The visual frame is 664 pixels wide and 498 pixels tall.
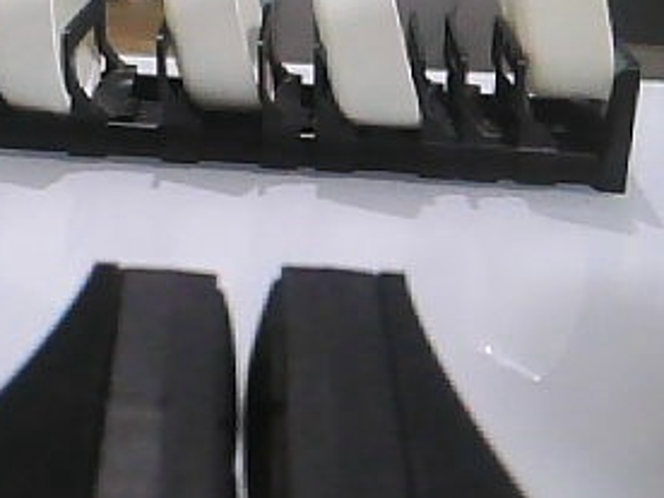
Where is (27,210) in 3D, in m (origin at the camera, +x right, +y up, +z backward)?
(-0.166, 0.020, -0.636)

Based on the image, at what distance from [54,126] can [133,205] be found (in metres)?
0.094

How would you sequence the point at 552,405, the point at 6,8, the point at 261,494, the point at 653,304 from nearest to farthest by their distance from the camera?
1. the point at 261,494
2. the point at 552,405
3. the point at 653,304
4. the point at 6,8

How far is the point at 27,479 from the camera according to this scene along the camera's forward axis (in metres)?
0.082

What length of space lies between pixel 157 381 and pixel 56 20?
0.623 metres

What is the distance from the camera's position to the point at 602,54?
68.7 centimetres

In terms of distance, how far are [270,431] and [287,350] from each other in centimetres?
1.0

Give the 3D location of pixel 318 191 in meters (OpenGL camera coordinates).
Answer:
(-0.008, 0.033, -0.686)

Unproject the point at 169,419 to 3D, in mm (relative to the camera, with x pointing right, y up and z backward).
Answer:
(-13, -13, -93)

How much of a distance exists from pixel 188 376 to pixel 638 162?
2.281 ft

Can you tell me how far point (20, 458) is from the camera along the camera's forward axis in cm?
8.4

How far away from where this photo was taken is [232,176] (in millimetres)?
696

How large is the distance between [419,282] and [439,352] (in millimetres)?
64

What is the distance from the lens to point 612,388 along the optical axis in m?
0.518

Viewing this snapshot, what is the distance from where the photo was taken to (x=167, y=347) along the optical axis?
10.2 cm

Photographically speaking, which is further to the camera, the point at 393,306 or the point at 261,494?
the point at 393,306

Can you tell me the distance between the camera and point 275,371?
0.327ft

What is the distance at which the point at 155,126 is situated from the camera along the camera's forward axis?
70.8cm

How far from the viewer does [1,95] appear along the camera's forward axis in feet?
2.299

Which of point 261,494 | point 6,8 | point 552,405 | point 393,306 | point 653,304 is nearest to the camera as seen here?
point 261,494

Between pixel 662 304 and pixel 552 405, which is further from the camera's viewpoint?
pixel 662 304

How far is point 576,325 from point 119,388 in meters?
0.488
